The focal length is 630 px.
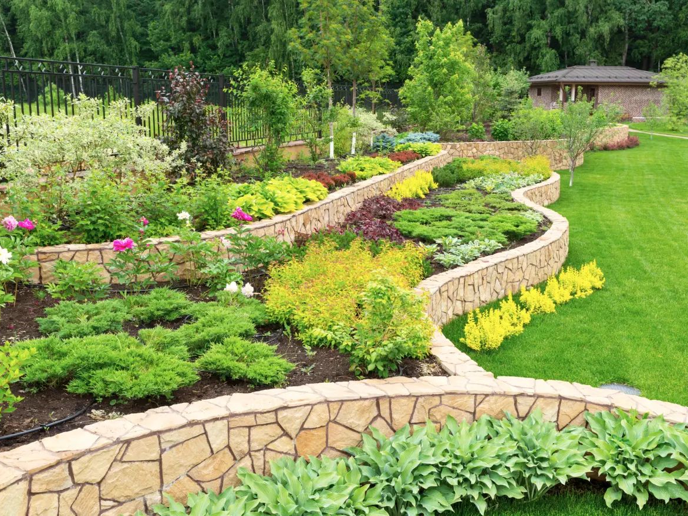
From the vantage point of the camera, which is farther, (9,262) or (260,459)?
(9,262)

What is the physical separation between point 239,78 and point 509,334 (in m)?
8.68

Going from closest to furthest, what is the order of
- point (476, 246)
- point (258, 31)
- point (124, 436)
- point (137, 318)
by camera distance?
point (124, 436)
point (137, 318)
point (476, 246)
point (258, 31)

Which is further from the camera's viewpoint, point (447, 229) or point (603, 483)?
point (447, 229)

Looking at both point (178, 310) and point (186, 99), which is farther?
point (186, 99)

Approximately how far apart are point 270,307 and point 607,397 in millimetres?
2681

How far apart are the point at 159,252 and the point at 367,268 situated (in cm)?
198

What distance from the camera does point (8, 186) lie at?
660cm

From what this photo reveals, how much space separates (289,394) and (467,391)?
116 cm

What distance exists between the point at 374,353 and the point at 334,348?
68 centimetres

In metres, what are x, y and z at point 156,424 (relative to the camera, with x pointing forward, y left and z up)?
(3.37, 0.99, -0.88)

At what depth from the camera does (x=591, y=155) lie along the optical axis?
2413cm

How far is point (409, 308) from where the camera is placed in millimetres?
4549

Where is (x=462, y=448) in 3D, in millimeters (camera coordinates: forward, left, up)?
(3646, -690, -1106)

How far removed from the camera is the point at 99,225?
648 cm

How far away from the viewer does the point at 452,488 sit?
3556 mm

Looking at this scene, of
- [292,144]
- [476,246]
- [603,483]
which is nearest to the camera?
[603,483]

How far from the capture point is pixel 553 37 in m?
45.8

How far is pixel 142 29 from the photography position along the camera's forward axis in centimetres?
4507

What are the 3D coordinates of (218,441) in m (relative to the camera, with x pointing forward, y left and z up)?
(3.49, 0.69, -1.01)

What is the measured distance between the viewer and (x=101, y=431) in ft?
10.7

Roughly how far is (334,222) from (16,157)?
4695mm

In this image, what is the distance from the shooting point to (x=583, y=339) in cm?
644
